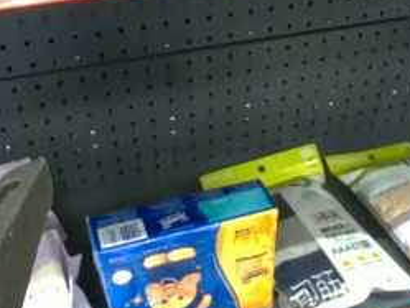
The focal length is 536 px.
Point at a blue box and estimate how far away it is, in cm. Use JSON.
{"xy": [183, 264], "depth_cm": 46.8}
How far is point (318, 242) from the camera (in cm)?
57.5
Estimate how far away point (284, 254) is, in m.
0.57
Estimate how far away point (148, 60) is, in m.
0.60
